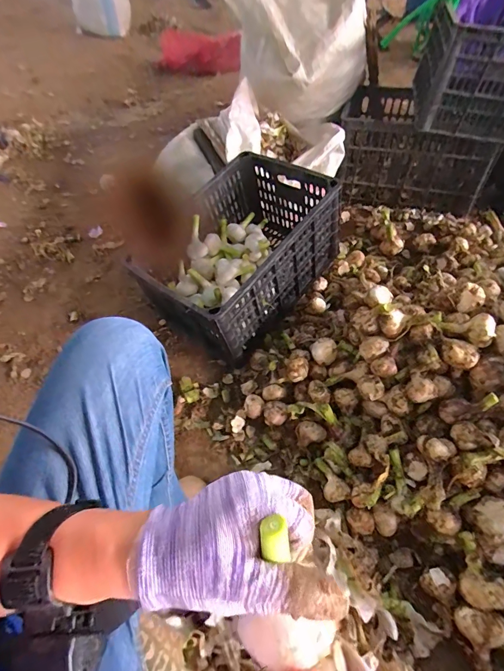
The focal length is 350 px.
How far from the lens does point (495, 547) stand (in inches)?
20.45

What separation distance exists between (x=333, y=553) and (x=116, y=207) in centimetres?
117.8

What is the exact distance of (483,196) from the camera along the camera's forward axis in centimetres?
107.4

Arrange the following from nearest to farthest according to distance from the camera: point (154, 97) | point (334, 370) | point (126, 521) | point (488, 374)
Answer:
point (126, 521)
point (488, 374)
point (334, 370)
point (154, 97)

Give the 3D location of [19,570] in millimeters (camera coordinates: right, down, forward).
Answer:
(-146, 148, 219)

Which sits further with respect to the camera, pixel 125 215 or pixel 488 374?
pixel 125 215

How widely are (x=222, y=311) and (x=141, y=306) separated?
406 mm

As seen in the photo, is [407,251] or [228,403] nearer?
[228,403]

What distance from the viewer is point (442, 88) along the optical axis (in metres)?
0.843

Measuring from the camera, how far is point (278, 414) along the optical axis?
28.19 inches

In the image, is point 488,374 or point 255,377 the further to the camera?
point 255,377

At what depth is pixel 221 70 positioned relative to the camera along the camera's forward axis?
2.016m

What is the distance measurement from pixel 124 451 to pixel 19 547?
17.3 centimetres

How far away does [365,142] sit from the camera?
1.050m

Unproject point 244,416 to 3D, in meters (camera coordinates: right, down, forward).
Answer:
(-0.017, 0.173, 0.740)

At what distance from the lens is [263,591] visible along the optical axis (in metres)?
0.191

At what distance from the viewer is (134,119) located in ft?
5.685

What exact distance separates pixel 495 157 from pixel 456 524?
39.01 inches

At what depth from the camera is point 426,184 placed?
109.5 centimetres

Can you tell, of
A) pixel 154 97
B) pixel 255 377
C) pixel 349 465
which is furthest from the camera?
pixel 154 97

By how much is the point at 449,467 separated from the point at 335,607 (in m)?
0.459

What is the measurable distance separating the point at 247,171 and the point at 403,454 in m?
0.740

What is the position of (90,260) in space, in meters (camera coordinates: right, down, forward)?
(-0.488, -0.226, 1.051)
